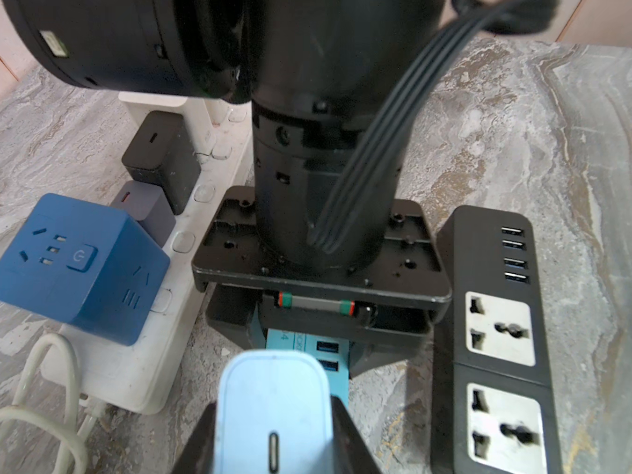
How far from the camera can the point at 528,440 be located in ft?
0.57

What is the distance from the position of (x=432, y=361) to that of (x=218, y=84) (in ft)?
0.65

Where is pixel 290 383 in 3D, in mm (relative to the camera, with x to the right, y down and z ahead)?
(-7, 35, 81)

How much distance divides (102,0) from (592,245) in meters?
0.32

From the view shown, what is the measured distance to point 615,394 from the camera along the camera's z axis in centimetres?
21.2

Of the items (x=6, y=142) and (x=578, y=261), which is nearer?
(x=578, y=261)

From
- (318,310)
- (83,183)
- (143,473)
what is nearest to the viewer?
(318,310)

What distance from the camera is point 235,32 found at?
0.09 m

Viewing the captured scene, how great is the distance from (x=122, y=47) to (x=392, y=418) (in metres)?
0.22

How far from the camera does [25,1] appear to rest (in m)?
0.08

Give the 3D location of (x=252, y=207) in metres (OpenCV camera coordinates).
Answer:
(-0.032, -0.014, 0.151)

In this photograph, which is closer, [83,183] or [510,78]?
[83,183]

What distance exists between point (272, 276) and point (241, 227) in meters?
0.03

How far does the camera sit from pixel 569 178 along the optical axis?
285 mm

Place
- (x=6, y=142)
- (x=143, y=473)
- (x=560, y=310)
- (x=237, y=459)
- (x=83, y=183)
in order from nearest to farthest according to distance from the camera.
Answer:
(x=237, y=459) < (x=143, y=473) < (x=560, y=310) < (x=83, y=183) < (x=6, y=142)

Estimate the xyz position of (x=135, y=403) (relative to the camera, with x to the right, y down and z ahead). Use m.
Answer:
(-0.104, 0.089, 0.168)

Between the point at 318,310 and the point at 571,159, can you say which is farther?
the point at 571,159

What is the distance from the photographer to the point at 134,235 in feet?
0.53

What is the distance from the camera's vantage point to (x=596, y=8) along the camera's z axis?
37.7 centimetres

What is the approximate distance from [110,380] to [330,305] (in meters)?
0.14

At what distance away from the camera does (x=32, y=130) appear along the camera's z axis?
1.010 ft

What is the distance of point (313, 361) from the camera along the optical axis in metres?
0.08

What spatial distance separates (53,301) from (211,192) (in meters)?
0.13
